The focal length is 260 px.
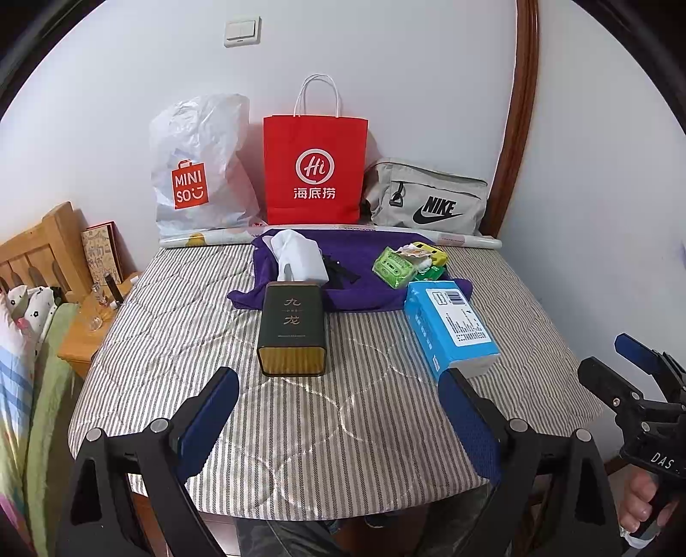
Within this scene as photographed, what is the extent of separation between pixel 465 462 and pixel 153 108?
3.179 ft

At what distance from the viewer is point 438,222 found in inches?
24.16

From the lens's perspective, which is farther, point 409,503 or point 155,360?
point 155,360

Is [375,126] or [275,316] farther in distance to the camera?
[375,126]

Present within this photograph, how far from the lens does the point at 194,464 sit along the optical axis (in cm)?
6.3

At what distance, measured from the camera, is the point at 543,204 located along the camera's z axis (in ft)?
1.847

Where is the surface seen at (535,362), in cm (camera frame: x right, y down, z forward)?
(35.2, 11.5, 36.3)

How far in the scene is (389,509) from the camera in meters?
0.208

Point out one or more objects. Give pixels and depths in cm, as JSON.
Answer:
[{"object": "white cloth", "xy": [296, 255], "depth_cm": 41.5}, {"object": "paper roll", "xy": [467, 241], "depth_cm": 62.8}, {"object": "dark tea box", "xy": [294, 330], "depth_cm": 30.3}, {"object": "striped mattress", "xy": [300, 420], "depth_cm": 28.2}, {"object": "red paper bag", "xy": [315, 167], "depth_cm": 53.6}, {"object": "white Miniso plastic bag", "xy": [197, 171], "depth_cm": 44.0}]

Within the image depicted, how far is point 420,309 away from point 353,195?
35.4 cm

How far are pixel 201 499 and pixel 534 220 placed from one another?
0.961 m

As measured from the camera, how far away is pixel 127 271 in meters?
0.718

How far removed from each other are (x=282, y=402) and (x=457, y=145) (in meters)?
0.797

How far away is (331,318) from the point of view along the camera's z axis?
411mm

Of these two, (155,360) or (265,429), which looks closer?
(265,429)

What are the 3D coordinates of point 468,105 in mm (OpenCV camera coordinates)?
(378, -560, 544)

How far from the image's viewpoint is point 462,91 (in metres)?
0.513

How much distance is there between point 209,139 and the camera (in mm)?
421
